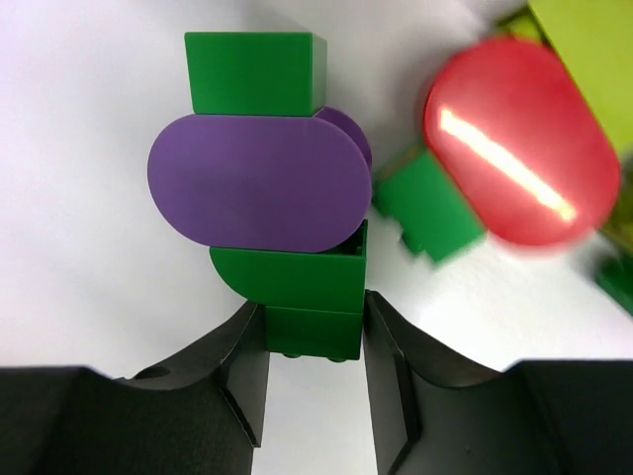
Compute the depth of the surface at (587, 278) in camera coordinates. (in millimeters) That's 149 mm.
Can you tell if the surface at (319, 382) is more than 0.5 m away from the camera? no
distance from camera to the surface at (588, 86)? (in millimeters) The camera is 102 mm from the surface at (588, 86).
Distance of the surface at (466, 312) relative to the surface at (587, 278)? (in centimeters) Best guess: 4.7 cm.
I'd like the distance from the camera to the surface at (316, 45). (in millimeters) Approximately 99 mm.
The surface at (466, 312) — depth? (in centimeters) Depth: 16.1 cm.
